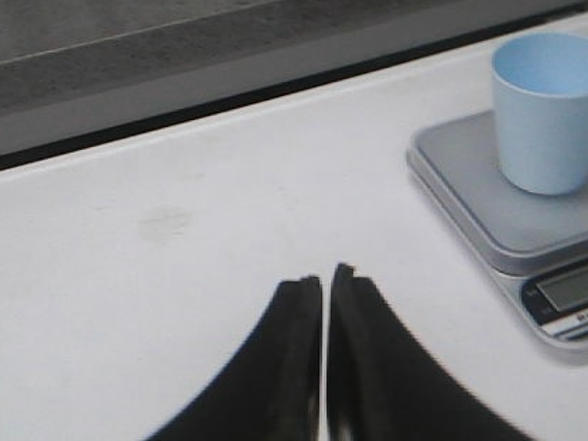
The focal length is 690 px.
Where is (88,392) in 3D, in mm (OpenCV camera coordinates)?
(-120, 100, 423)

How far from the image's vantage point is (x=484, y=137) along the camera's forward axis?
19.57 inches

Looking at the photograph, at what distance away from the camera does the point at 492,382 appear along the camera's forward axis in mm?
392

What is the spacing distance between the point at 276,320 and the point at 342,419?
17 millimetres

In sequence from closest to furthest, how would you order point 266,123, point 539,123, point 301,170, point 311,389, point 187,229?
point 311,389, point 539,123, point 187,229, point 301,170, point 266,123

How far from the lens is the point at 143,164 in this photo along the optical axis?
585 mm

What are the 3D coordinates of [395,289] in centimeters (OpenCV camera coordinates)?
(6.5, 4.4, 45.0)

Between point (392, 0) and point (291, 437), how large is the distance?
0.579 meters

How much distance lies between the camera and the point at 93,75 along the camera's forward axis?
573mm

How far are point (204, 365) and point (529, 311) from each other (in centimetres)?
19.3

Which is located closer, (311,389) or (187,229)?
(311,389)

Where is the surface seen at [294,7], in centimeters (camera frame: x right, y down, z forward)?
(0.0, -18.2, 58.1)

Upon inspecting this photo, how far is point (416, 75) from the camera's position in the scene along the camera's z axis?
0.637 m

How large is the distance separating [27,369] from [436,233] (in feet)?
0.907

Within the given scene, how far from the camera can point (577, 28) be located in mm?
664

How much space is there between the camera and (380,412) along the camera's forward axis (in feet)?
0.251

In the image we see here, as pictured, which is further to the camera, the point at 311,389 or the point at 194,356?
the point at 194,356

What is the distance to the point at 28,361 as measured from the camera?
0.446 metres

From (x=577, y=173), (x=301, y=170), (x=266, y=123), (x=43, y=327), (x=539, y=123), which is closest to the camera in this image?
(x=539, y=123)

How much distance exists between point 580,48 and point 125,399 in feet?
1.133

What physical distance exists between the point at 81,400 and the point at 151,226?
0.479 ft

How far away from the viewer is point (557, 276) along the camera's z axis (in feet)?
1.361

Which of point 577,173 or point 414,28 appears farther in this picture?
point 414,28
